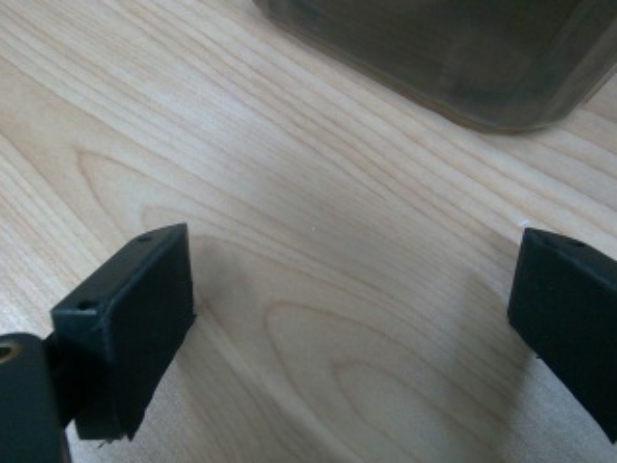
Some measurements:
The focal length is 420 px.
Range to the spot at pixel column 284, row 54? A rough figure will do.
roughly 145 millimetres
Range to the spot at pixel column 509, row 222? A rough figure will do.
roughly 113 millimetres
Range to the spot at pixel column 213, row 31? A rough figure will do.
roughly 151 millimetres
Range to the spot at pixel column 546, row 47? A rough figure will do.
roughly 97 millimetres
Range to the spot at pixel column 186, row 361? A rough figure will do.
roughly 96 millimetres
